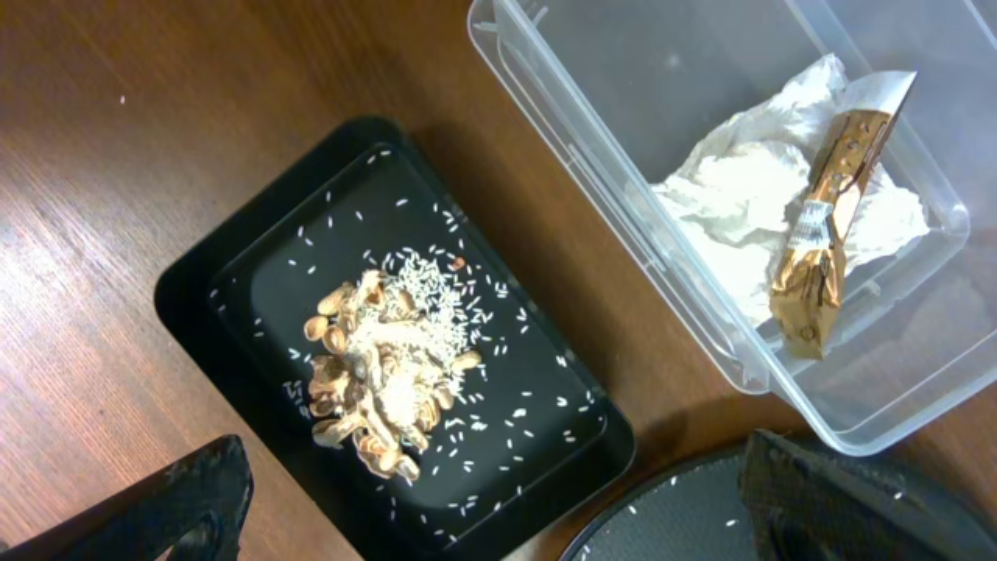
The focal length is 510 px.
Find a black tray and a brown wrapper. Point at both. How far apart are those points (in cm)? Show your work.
Black tray: at (359, 204), depth: about 33.3 cm
Brown wrapper: at (807, 282), depth: about 30.2 cm
Difference across the image: about 28.2 cm
Depth difference = 33.3 - 30.2 = 3.1 cm
Distance = sqrt(difference across the image^2 + depth difference^2) = sqrt(28.2^2 + 3.1^2) = 28.4 cm
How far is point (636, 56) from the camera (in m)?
0.324
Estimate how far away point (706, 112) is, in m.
0.326
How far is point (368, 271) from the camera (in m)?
0.337
